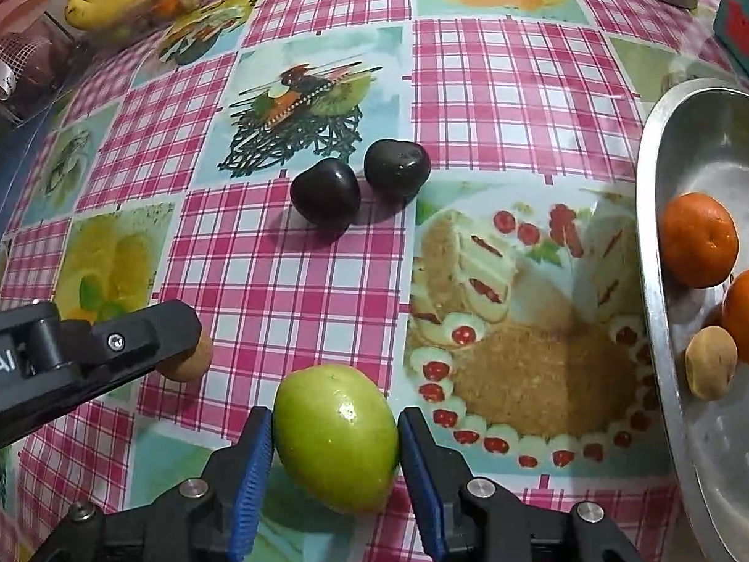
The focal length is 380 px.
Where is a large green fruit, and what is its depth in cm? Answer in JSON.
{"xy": [335, 435], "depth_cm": 10.2}
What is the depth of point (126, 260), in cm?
19.5
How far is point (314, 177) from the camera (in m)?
0.139
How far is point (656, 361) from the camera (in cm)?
7.8
